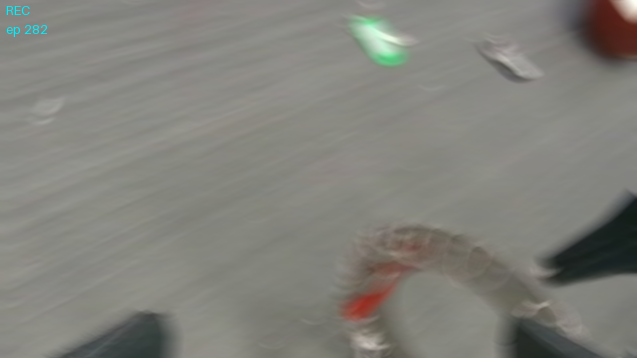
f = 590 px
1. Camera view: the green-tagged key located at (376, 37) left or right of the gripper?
right
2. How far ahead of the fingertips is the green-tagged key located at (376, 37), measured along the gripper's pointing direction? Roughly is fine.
38 centimeters
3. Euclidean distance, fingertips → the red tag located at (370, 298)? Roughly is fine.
17 centimeters
